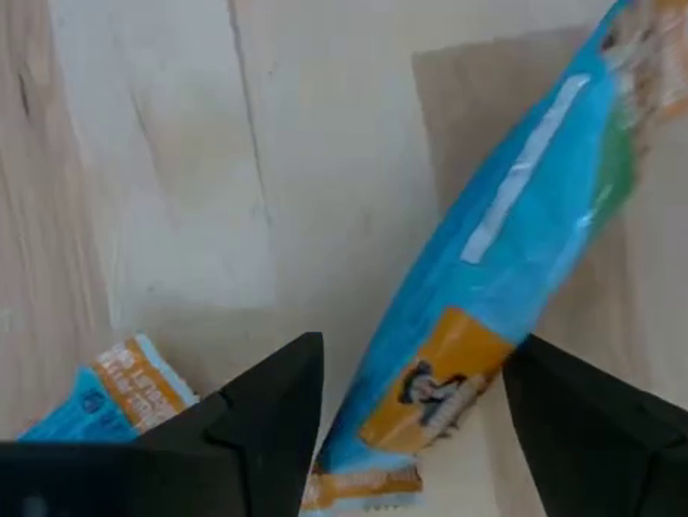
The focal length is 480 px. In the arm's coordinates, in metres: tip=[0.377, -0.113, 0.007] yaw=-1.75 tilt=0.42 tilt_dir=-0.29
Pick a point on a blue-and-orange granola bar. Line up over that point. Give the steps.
Blue-and-orange granola bar: pixel (518, 236)
Spot straight below the gripper: (417, 355)
Error right in the image ≈ 0.017 m
Error up in the image ≈ 0.024 m
Image right, in the arm's axes = (cos(yaw), sin(yaw)) = (cos(-1.75), sin(-1.75)) = (-0.178, -0.984)
Image up, in the arm's axes = (-sin(yaw), cos(yaw)) = (0.984, -0.178)
Move = error right × image right + error up × image up = 0.017 × (-0.178, -0.984) + 0.024 × (0.984, -0.178) = (0.021, -0.021) m
Target = tip + move = (0.377, -0.113) + (0.021, -0.021) = (0.398, -0.134) m
Distance to move = √(0.021² + (-0.021)²) = 0.030 m
Lined up before the move (within 0.02 m)? 0.030 ≥ 0.02, so no
